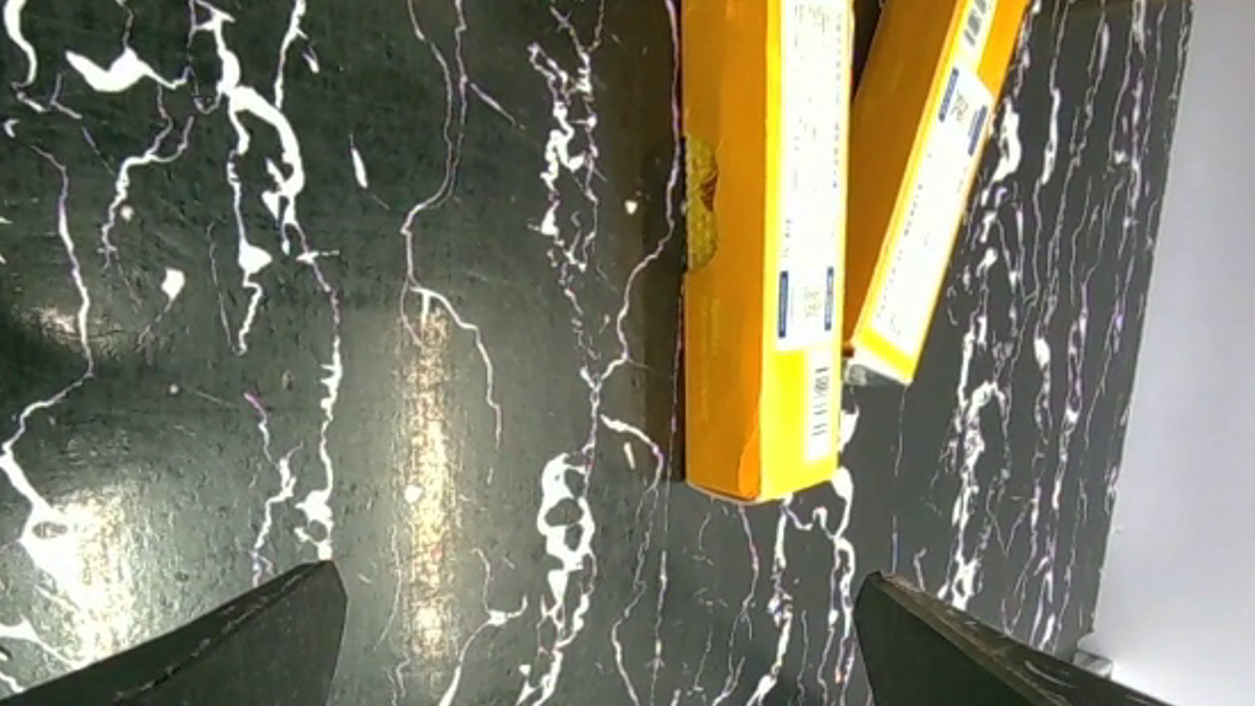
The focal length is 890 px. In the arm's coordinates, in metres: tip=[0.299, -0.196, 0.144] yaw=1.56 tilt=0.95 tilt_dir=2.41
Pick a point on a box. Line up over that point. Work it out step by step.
Box: pixel (766, 14)
Spot straight below the gripper: (280, 471)
Error right in the image ≈ 0.149 m
Error up in the image ≈ 0.137 m
Image right, in the arm's axes = (cos(yaw), sin(yaw)) = (cos(1.56), sin(1.56)) = (0.011, 1.000)
Image up, in the arm's axes = (-sin(yaw), cos(yaw)) = (-1.000, 0.011)
Move = error right · image right + error up · image up = 0.149 · (0.011, 1.000) + 0.137 · (-1.000, 0.011) = (-0.135, 0.151) m
Target = tip + move = (0.299, -0.196) + (-0.135, 0.151) = (0.164, -0.045) m
Distance to move = √((-0.135)² + 0.151²) = 0.203 m
Lined up already (within 0.02 m)? 0.203 ≥ 0.02, so no
